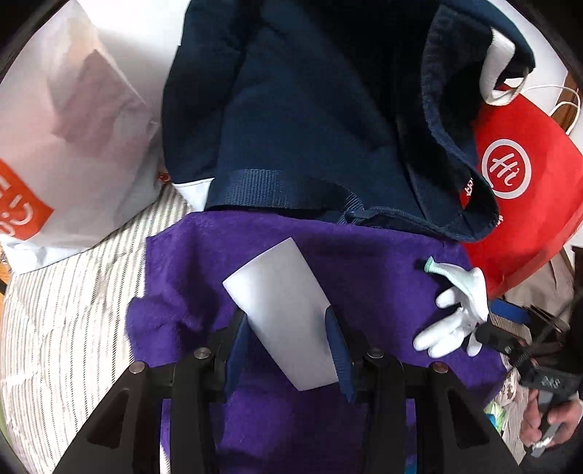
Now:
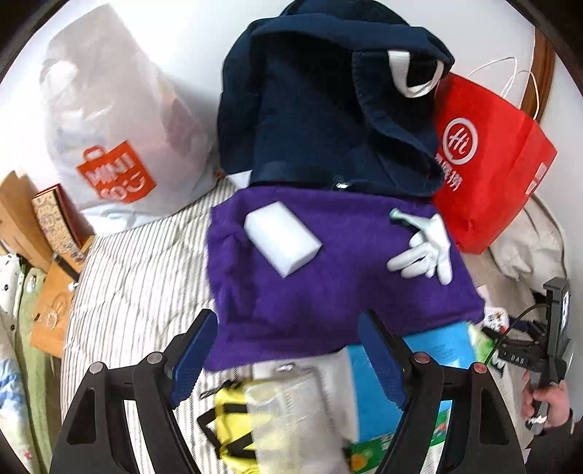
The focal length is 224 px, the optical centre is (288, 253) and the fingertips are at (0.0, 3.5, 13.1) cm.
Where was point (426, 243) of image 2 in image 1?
[463, 308]
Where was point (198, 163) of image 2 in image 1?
[129, 162]
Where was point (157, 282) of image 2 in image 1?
[76, 368]
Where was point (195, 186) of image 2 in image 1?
[124, 200]
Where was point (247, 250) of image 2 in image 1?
[203, 334]
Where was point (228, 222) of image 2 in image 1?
[167, 281]
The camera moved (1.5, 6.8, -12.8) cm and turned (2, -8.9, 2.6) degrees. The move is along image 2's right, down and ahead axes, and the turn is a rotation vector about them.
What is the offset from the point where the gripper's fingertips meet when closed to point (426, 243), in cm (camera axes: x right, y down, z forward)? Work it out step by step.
Match in image 1: (463, 308)
Lens distortion: too large to triangulate
Depth ≈ 26.6 cm
Right of the camera ≈ 19.2 cm
Down from the camera ≈ -1.3 cm
From the fingertips = (right, down, depth) − fingertips = (19.2, -1.3, 26.6) − (0.0, 3.5, 13.1) = (19.2, -4.8, 13.5) cm
Would the fingertips close on that exact spot? no
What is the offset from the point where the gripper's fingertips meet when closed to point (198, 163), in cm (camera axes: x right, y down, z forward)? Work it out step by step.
Match in image 1: (129, 162)
Lens distortion: too large to triangulate
Depth ≈ 29.5 cm
Right of the camera ≈ -13.3 cm
Down from the camera ≈ -13.4 cm
From the fingertips = (right, down, depth) − fingertips = (-13.3, -13.4, 29.5) − (0.0, 3.5, 13.1) = (-13.3, -16.9, 16.4) cm
Would the fingertips close on that exact spot? no
